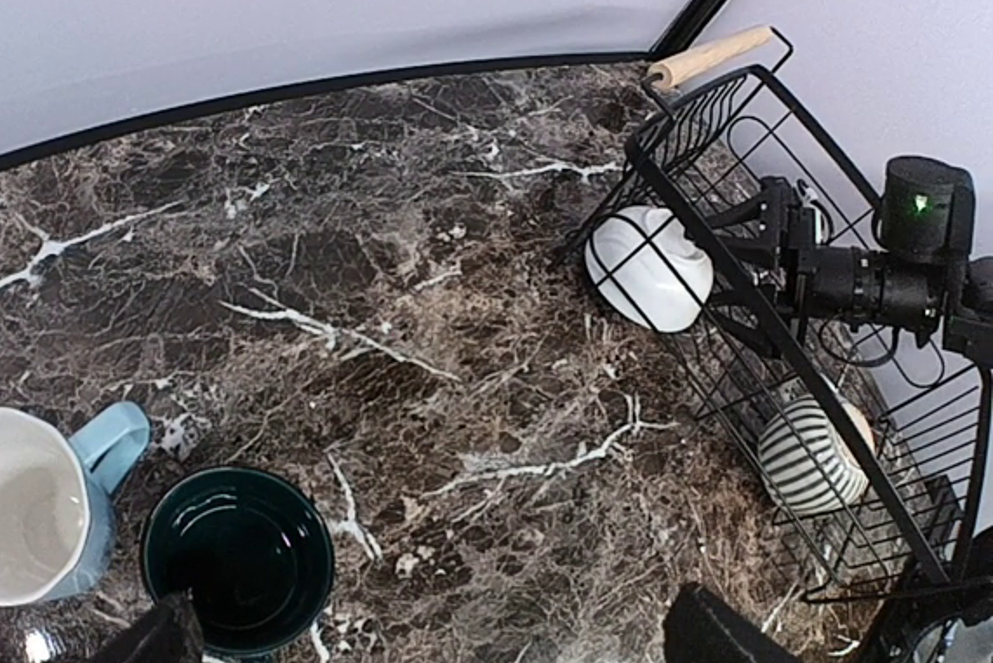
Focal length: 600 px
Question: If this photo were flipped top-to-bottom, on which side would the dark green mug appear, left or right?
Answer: Left

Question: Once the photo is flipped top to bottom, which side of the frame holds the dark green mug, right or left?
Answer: Left

